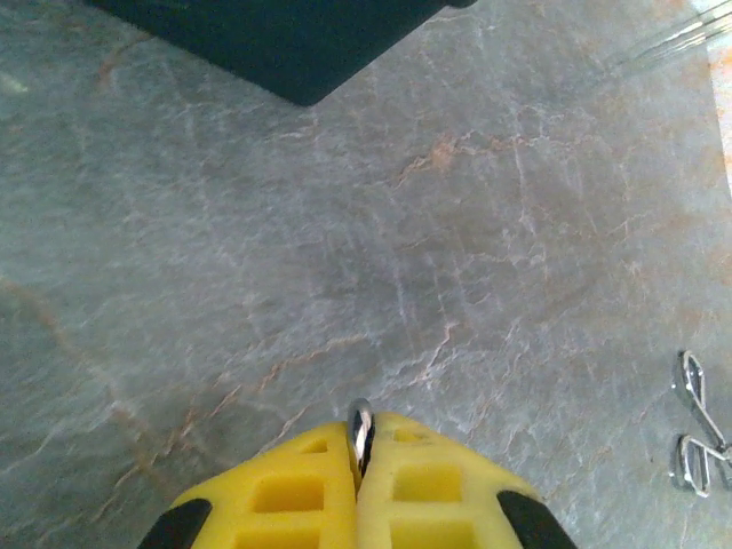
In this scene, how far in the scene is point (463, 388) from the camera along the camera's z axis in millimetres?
177

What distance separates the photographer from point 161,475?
10.4cm

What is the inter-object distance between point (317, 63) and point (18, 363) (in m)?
0.103

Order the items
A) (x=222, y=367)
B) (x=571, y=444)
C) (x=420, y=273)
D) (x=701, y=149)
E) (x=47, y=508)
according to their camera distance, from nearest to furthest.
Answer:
1. (x=47, y=508)
2. (x=222, y=367)
3. (x=420, y=273)
4. (x=571, y=444)
5. (x=701, y=149)

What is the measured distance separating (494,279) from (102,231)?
0.508 ft

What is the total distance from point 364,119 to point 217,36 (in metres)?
0.059

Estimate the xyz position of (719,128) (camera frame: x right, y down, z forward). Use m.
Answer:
(0.463, -0.189, 0.574)

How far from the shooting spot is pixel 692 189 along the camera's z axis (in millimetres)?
443

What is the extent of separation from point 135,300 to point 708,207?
22.35 inches

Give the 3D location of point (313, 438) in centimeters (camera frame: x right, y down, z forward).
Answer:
(-0.8, 2.8, 7.8)

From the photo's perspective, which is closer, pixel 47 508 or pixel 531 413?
pixel 47 508

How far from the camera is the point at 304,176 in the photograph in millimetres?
142

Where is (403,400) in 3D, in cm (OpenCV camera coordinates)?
(1.5, 4.3, 15.5)

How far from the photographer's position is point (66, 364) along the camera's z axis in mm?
95

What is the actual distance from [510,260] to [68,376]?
0.179 meters

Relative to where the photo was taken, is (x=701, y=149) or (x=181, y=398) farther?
(x=701, y=149)

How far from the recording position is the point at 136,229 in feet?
0.353

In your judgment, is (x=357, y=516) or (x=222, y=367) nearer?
(x=357, y=516)

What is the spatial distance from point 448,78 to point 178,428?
17.7cm

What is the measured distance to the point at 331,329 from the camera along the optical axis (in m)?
0.140

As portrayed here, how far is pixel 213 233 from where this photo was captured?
120 millimetres

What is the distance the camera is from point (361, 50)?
122 millimetres

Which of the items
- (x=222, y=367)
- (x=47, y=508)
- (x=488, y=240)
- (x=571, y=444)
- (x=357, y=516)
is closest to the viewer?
(x=357, y=516)
